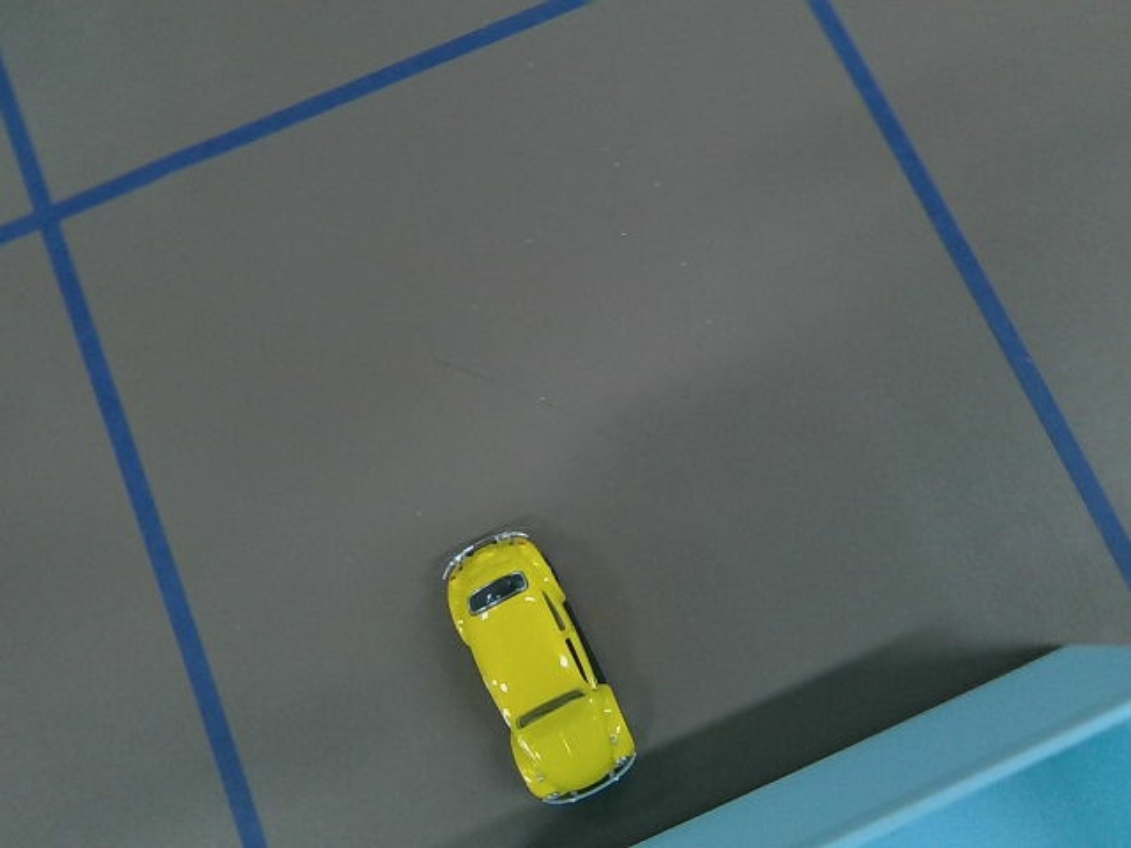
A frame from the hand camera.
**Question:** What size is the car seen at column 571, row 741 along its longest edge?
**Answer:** 0.114 m

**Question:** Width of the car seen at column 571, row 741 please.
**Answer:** 0.046 m

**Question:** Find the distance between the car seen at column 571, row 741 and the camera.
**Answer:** 0.325 m

